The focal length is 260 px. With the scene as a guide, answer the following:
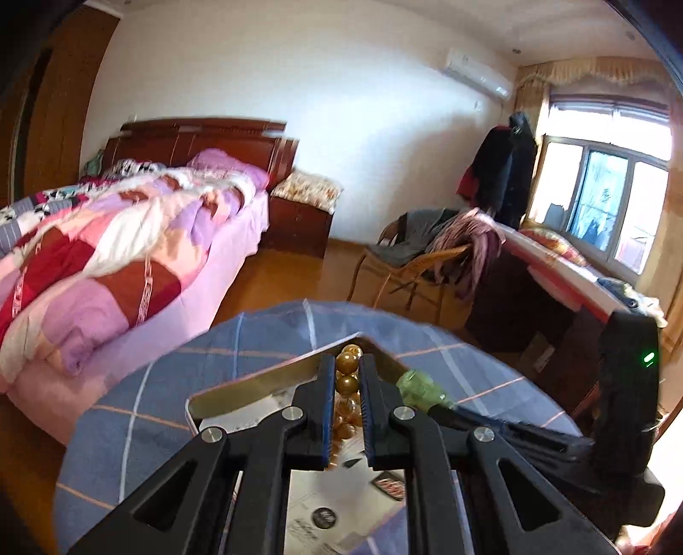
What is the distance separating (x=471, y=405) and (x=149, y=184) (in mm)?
1505

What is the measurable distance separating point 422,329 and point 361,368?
298 millimetres

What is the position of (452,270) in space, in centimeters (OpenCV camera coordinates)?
(50.8, -11.3, 116.0)

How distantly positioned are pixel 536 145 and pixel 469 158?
767 millimetres

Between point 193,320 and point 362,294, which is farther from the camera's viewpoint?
point 362,294

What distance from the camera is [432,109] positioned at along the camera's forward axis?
1.964 m

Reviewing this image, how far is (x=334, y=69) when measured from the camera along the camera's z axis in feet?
5.622

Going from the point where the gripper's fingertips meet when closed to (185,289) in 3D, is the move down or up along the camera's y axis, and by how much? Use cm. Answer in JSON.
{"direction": "up", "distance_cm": 4.8}

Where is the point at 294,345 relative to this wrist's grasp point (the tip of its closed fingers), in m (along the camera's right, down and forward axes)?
(-0.055, 0.022, 0.156)

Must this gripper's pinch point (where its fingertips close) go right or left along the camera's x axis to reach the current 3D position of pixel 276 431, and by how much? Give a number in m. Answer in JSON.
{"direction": "left", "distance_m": 0.019}

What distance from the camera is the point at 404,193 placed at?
234.8cm

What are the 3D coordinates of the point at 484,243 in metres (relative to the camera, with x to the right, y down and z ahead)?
(0.617, -0.226, 1.024)

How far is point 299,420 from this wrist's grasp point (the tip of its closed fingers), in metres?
0.061

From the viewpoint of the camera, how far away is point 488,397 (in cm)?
28.2

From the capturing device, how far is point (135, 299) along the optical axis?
38.6cm

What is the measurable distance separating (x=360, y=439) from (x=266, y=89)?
257.1 centimetres

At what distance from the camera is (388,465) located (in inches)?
2.60

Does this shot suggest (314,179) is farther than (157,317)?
Yes

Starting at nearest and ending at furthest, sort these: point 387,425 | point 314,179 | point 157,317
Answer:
1. point 387,425
2. point 157,317
3. point 314,179

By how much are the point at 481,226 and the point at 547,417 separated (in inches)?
38.51

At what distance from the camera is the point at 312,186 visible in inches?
76.86

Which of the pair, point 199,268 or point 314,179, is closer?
point 199,268

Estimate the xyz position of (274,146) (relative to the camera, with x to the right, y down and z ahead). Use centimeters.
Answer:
(-57.0, -120.7, 184.9)

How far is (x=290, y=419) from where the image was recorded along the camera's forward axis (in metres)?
0.072

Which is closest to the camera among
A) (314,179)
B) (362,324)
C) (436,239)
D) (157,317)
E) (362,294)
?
(362,324)

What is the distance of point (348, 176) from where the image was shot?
2220 mm

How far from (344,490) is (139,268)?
1.798 feet
